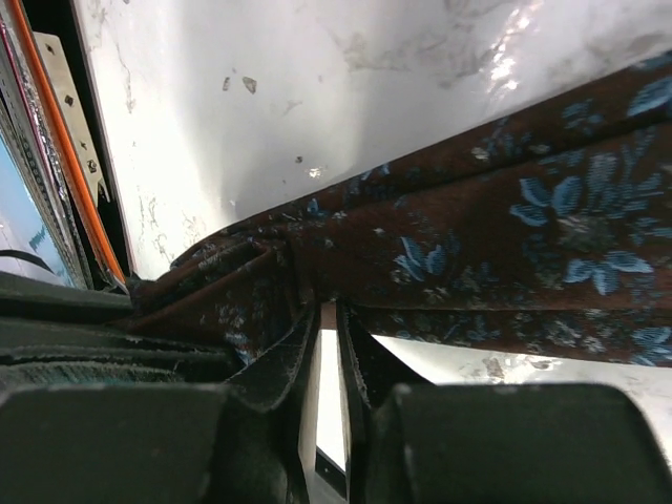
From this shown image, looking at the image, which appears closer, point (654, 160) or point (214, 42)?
point (654, 160)

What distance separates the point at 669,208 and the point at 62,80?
222mm

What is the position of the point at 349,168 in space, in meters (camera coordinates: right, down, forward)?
(0.004, -0.024, 0.119)

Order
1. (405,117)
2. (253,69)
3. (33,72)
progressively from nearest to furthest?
1. (405,117)
2. (253,69)
3. (33,72)

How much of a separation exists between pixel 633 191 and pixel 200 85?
13.0cm

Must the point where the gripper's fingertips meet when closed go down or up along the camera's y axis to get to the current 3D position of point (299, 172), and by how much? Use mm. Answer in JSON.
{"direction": "up", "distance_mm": 47}

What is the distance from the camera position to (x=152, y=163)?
7.49 inches

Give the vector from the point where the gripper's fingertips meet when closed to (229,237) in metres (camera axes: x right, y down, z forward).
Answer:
(-0.037, -0.026, 0.002)

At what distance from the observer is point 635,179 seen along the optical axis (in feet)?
0.22

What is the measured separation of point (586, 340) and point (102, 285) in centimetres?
28.9

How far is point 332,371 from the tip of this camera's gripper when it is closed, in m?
0.05

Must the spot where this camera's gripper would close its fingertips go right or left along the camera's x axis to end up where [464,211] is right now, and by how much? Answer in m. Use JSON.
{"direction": "right", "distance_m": 0.030}

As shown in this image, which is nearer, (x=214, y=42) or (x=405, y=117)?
(x=405, y=117)

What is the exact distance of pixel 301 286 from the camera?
142 millimetres

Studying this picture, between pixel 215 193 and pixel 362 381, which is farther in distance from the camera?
pixel 215 193

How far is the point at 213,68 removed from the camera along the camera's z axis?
0.437 ft

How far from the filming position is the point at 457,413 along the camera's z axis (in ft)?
0.12

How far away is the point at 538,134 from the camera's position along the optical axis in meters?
0.08

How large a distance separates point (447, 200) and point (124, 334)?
7.6cm

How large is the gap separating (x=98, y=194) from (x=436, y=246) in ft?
0.69

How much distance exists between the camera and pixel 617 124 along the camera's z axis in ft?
0.23

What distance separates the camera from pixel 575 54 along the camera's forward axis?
73 mm

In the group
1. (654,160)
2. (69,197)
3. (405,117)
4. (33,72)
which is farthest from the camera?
(69,197)

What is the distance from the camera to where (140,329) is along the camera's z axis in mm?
92

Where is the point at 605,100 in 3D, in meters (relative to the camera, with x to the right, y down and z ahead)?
(0.046, -0.026, 0.069)

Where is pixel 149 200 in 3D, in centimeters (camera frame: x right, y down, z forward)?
(-9.6, -2.8, 21.3)
